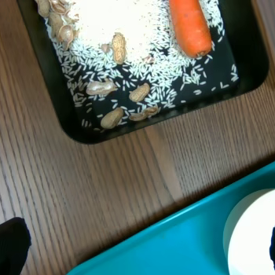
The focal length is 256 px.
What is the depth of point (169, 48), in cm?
25.1
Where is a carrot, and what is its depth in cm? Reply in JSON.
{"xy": [189, 28], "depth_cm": 22.5}
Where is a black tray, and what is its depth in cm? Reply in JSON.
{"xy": [76, 129], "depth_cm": 23.3}
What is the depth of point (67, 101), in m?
0.24
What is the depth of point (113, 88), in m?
0.24
